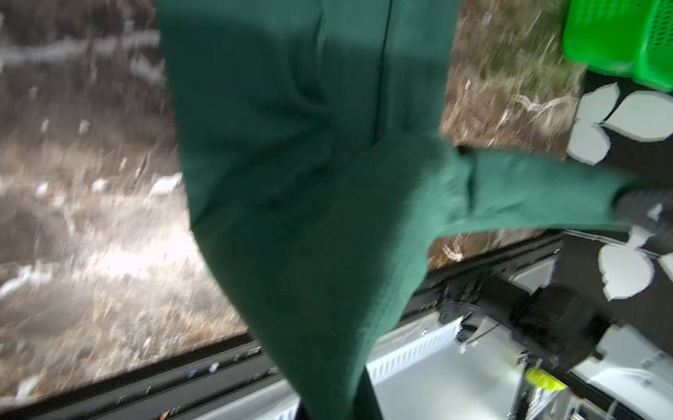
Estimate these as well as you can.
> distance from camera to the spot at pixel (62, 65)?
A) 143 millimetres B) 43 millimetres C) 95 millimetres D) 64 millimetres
A)
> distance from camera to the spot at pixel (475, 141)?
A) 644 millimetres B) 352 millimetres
B)
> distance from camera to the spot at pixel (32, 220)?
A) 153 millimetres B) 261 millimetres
A)
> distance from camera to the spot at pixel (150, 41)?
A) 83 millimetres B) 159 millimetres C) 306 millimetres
B)
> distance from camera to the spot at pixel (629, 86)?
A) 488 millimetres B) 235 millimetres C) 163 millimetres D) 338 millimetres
A)
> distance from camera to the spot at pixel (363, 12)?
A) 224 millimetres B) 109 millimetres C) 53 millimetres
A)
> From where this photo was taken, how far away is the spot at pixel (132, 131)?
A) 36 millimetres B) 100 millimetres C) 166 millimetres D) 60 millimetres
C)
